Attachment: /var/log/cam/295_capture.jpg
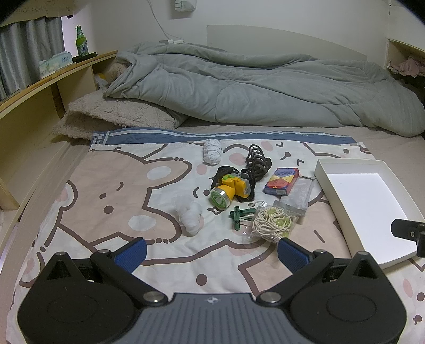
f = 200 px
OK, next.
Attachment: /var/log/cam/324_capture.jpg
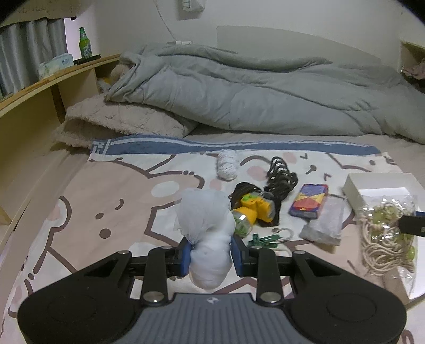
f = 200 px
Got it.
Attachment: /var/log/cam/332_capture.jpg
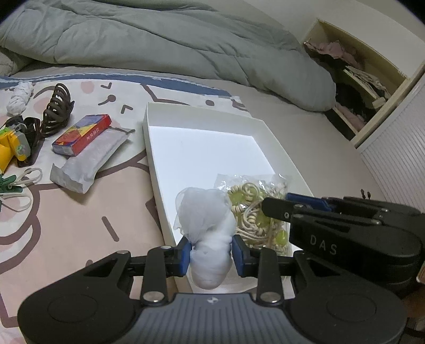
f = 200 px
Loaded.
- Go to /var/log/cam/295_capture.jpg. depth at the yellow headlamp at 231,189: 16.7 inches.
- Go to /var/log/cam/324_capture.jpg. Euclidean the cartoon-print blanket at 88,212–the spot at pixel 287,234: 16.1 inches.
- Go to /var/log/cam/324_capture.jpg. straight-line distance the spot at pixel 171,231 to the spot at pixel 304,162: 14.2 inches.
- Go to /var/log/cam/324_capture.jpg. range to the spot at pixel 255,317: 2.0 inches.
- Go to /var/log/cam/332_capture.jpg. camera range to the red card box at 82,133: 9.1 inches.
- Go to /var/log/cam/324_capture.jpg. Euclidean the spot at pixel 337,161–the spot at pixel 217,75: 20.6 inches.
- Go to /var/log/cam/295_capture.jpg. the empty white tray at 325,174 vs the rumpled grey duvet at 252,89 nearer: The empty white tray.
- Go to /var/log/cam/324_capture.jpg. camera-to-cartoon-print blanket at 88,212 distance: 14.5 inches.
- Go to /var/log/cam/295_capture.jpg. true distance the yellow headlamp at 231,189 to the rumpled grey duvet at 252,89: 19.9 inches.
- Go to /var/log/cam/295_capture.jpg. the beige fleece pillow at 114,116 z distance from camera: 22.6 inches.
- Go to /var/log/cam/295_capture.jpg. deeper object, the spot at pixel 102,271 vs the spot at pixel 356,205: The spot at pixel 356,205.
